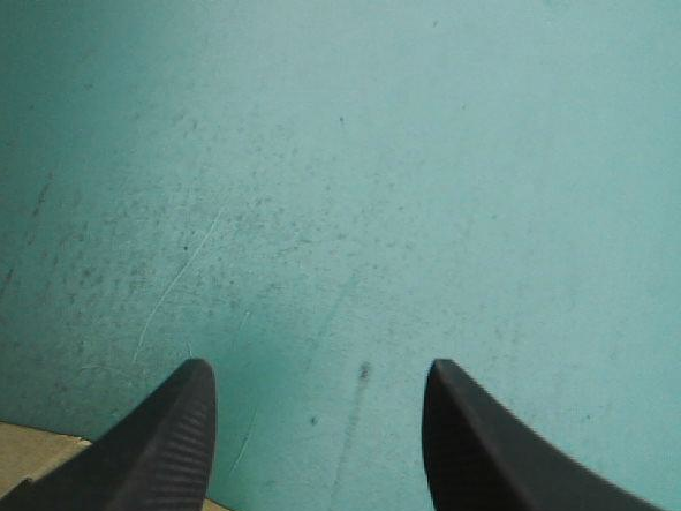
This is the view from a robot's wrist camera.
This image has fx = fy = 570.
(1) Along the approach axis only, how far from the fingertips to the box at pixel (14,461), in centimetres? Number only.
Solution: 12.3
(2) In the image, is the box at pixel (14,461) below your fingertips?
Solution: yes
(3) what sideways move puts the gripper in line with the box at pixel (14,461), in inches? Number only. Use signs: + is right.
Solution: -5.8
